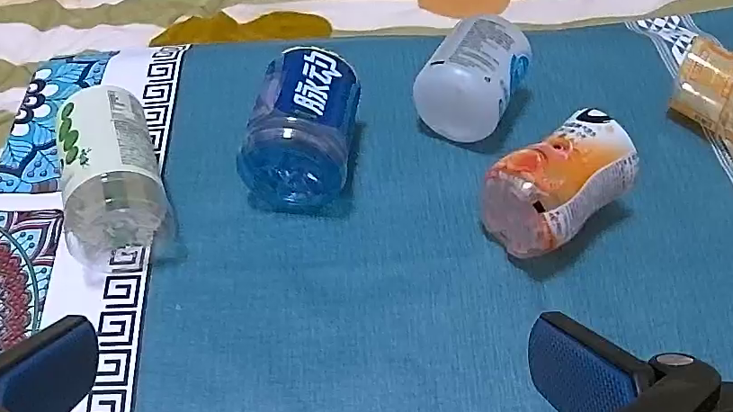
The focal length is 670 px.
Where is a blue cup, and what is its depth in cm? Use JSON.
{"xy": [300, 129], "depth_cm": 37.7}
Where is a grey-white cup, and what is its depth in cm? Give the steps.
Position in the image: (471, 79)
Opposite edges: (431, 54), (511, 100)
Apparent size = √((511 − 431)² + (100 − 54)²) = 92 px
Real size ≈ 5.8 cm
Distance from the camera = focal length × real size / apparent size = 670 × 5.8 / 92 = 42.2 cm
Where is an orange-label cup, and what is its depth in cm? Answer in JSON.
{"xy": [561, 183], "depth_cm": 34.3}
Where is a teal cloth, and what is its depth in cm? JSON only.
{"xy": [345, 335], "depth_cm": 35.5}
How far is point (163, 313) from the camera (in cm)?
36.9
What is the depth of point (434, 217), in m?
0.40
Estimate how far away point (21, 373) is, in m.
0.11
